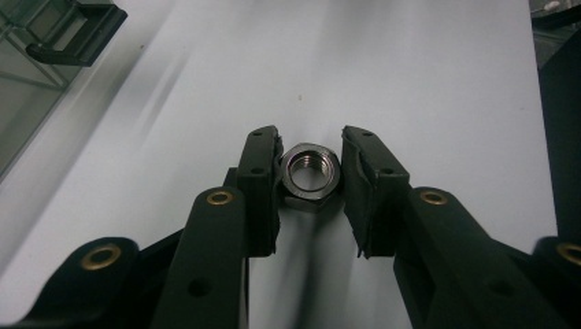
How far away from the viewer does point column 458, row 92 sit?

about 13.0 cm

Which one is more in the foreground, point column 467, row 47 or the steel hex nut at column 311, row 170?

the steel hex nut at column 311, row 170

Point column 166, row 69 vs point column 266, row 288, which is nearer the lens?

point column 266, row 288

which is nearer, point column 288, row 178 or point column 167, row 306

point column 167, row 306

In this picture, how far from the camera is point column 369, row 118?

about 12.4 cm

